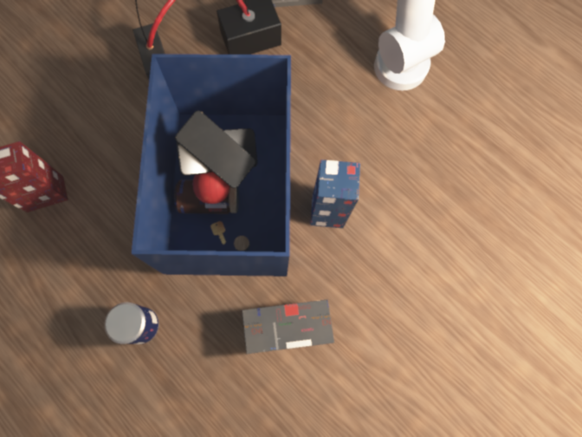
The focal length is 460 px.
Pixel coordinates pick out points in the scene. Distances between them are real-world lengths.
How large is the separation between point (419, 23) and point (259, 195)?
478mm

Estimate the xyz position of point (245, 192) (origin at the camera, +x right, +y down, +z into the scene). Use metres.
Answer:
(-0.101, -0.058, 1.003)

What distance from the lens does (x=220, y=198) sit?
0.875 meters

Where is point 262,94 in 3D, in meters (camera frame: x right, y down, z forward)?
(-0.061, -0.263, 0.971)

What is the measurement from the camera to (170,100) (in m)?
0.960

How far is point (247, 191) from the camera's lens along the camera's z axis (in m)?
1.003

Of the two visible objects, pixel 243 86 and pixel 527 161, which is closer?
pixel 243 86

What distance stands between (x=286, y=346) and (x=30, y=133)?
0.758m

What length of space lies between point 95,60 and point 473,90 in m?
0.905

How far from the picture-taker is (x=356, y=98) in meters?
1.077

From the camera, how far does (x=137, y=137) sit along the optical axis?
3.396 ft

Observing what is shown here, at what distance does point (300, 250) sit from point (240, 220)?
0.477ft

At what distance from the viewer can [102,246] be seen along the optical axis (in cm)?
96.3

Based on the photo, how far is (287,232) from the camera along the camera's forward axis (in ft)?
2.482

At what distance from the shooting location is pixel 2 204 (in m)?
0.983

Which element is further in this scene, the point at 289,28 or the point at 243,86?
the point at 289,28

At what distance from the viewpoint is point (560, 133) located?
106.4 centimetres

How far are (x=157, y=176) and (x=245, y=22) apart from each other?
0.431 m

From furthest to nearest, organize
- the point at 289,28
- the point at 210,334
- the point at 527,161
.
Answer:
the point at 289,28, the point at 527,161, the point at 210,334

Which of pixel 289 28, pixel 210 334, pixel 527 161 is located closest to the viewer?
pixel 210 334

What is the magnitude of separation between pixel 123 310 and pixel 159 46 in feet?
1.935

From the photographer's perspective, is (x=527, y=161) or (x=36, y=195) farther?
(x=527, y=161)

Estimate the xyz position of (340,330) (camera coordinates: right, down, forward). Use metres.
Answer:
(0.100, 0.228, 0.930)
